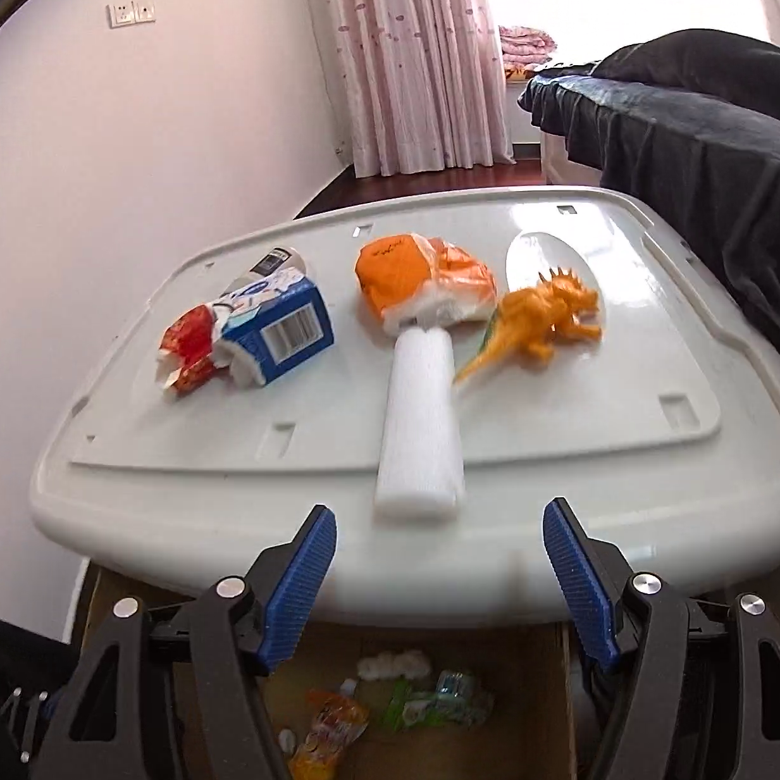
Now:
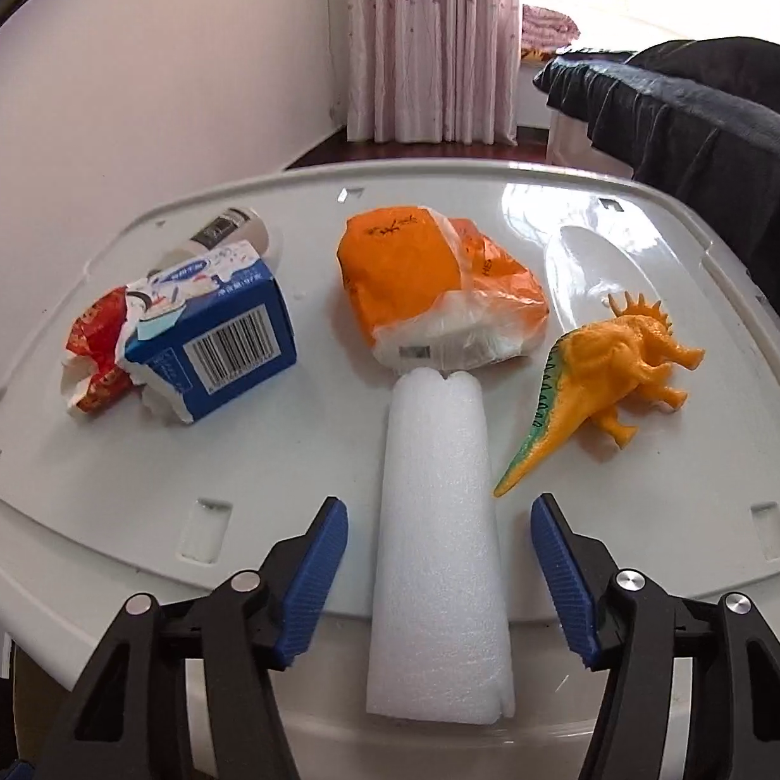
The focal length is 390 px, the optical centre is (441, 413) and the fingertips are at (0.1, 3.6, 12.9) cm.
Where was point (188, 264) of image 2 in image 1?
[254, 284]
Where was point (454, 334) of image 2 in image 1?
[430, 307]
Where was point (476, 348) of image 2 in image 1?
[445, 314]
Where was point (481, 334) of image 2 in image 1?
[448, 305]
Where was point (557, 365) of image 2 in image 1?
[495, 315]
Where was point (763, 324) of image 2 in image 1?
[687, 277]
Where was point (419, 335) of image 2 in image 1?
[409, 311]
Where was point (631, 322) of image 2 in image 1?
[548, 284]
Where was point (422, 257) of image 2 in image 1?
[408, 264]
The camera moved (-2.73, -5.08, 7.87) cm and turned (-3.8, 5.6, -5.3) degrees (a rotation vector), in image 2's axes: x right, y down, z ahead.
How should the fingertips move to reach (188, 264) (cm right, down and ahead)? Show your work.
Match in image 1: (254, 284)
Lens distortion: noticeable, but triangulation still works here
Corrected for the turn = (254, 284) rotated by (3.8, -5.6, 5.3) degrees = (214, 227)
Disparity in y = 227 - 264 = -37 px
Pixels from centre = 227 - 413 = -186 px
Depth = (focal length * move down - pixels from centre * move ahead) / disparity = (390 * (-5.08) - (-186) * 7.87) / (-37) = (-1981.2 - (-1463.82)) / (-37) = -517.38 / (-37) = 14.0 cm
Right of the camera: about -11.5 cm
Down from the camera: about -6.8 cm
Offset = (right, down, depth) - fingertips = (-11.5, -6.8, 14.0) - (0.1, 3.6, 12.9) = (-11.6, -10.4, 1.1) cm
Between the fingers? no
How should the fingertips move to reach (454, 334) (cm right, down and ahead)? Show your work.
Match in image 1: (430, 307)
Lens distortion: too large to triangulate
Depth: about 14.6 cm
Right of the camera = (x - centre x) * depth / focal length = (454 - 441) * 14.6 / 390 = 0.5 cm
Down from the camera = (y - centre y) * depth / focal length = (334 - 413) * 14.6 / 390 = -3.0 cm
Offset = (right, down, depth) - fingertips = (0.5, -3.0, 14.6) - (0.1, 3.6, 12.9) = (0.4, -6.6, 1.7) cm
Between the fingers? no
